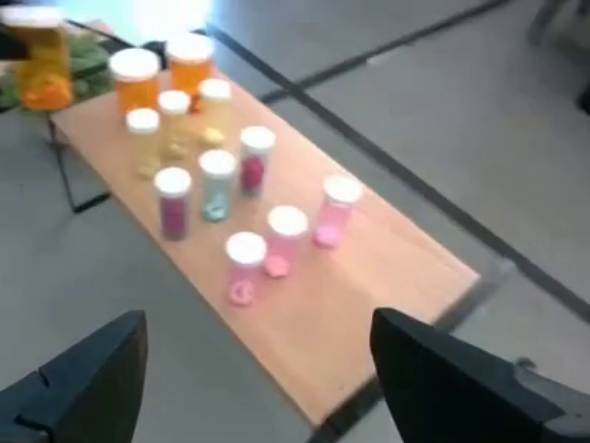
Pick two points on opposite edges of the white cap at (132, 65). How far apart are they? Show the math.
Real size ≈ 4.6 cm
Opposite edges: (109, 65), (159, 65)
Size in pixels = 159 − 109 = 50 px
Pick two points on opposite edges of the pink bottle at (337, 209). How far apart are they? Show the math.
Real size ≈ 6.1 cm
Opposite edges: (330, 247), (345, 175)
Size in pixels = √((345 − 330)² + (247 − 175)²) = 74 px
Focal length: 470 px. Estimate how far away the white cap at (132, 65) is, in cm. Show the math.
Distance = focal length × real size ÷ size in pixels = 470 × 4.6 ÷ 50 = 43.2 cm
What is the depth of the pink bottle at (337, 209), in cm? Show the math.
Distance = focal length × real size ÷ size in pixels = 470 × 6.1 ÷ 74 = 38.7 cm
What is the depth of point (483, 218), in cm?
176.3
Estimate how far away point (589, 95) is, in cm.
218.4
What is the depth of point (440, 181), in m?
1.871
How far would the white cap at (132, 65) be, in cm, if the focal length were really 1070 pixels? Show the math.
Distance = focal length × real size ÷ size in pixels = 1070 × 4.6 ÷ 50 = 98.4 cm
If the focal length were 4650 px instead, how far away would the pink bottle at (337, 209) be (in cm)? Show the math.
Distance = focal length × real size ÷ size in pixels = 4650 × 6.1 ÷ 74 = 383.3 cm
